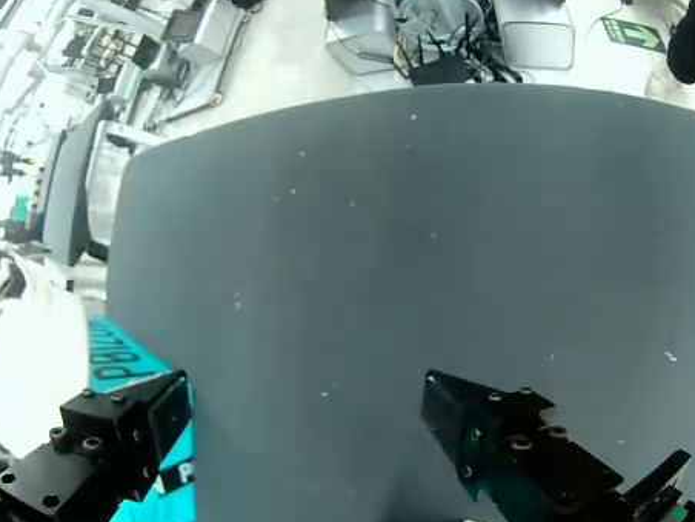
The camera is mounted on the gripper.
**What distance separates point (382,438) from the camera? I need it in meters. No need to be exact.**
About 0.26 m.

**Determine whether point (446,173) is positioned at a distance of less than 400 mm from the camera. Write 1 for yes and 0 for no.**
1

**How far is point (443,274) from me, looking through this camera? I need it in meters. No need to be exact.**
0.25 m, roughly.

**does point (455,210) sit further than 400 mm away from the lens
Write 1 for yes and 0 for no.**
0

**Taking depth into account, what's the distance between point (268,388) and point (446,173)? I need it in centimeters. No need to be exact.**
My estimate is 28 cm.

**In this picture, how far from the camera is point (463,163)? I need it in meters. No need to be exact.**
Estimated at 0.25 m.

